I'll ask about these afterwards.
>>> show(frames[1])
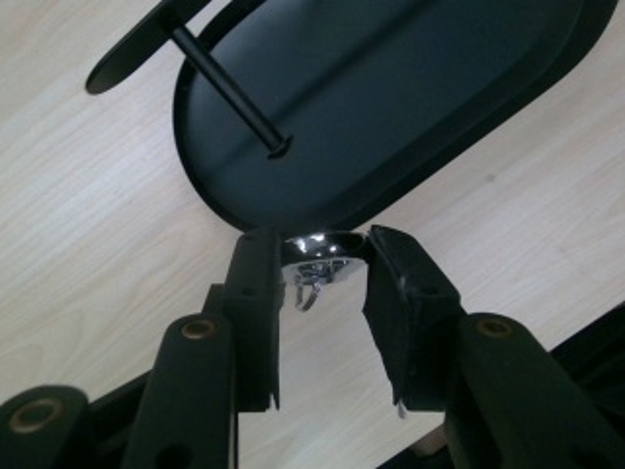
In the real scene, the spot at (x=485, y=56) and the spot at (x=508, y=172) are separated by 8.2 cm, point to point.
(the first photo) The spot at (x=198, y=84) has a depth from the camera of 26.6 cm.
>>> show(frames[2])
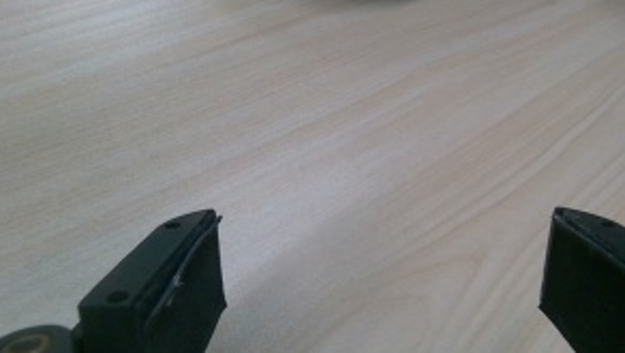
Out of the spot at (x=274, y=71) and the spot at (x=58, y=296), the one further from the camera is the spot at (x=274, y=71).
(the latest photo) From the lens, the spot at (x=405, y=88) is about 19.7 cm away.
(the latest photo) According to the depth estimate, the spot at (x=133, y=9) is 18.1 cm from the camera.
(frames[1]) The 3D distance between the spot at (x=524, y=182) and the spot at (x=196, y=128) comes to 23.4 cm.
